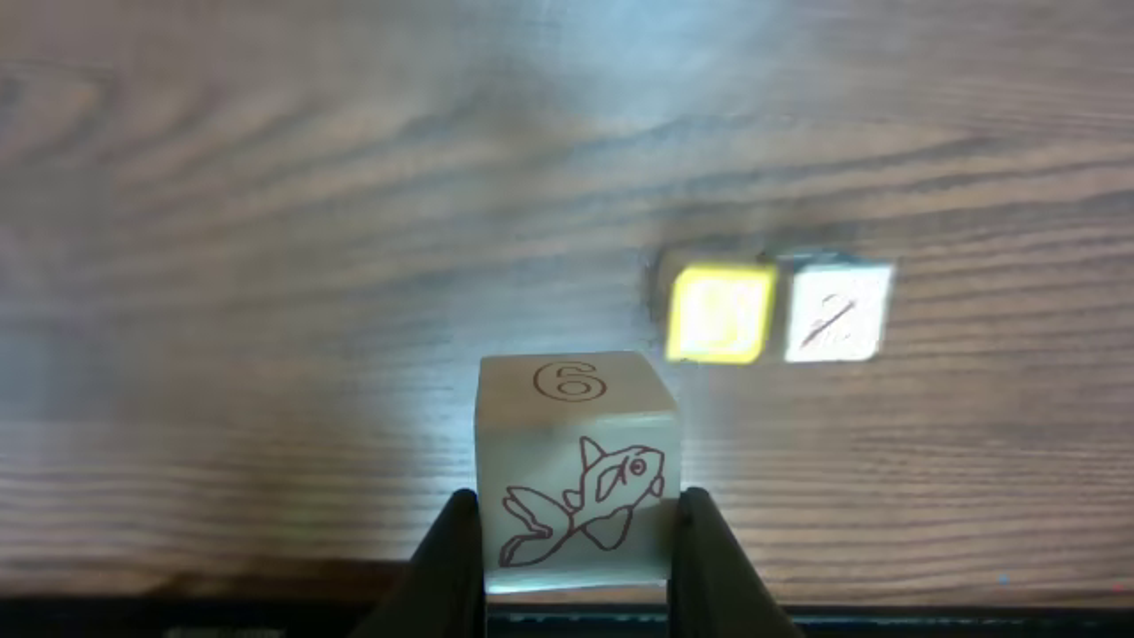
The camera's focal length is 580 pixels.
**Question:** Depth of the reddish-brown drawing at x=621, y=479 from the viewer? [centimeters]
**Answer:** Around 9 cm

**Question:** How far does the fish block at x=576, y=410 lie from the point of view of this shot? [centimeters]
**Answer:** Around 9 cm

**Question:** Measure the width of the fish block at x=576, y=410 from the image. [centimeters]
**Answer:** Around 3 cm

